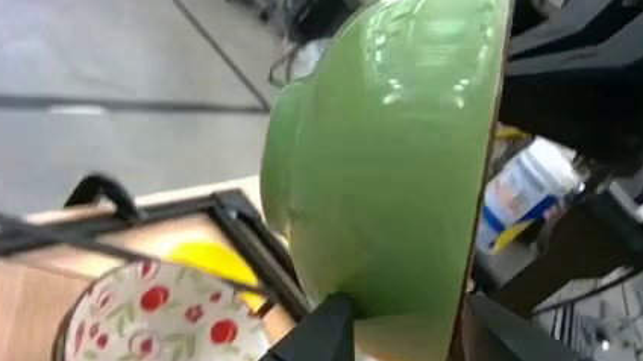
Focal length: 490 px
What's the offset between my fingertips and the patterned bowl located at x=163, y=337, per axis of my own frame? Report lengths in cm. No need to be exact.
left: 13, down: 10, forward: 15
